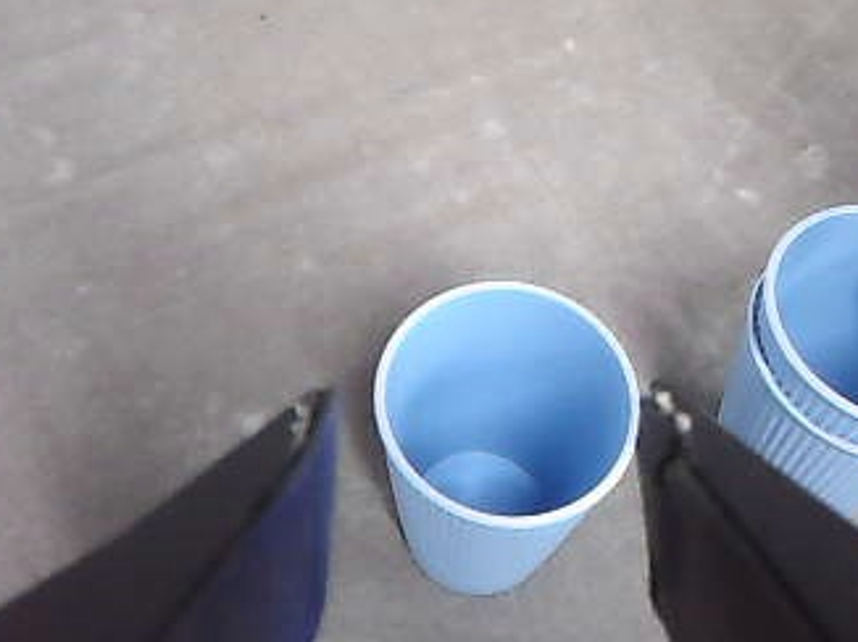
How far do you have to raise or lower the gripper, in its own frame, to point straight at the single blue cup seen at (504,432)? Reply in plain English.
The up/down move of the end effector in its own frame that lines it up with the single blue cup seen at (504,432) is 0.180 metres down.

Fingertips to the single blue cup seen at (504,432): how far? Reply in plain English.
The distance separating the single blue cup seen at (504,432) from the fingertips is 0.344 metres.

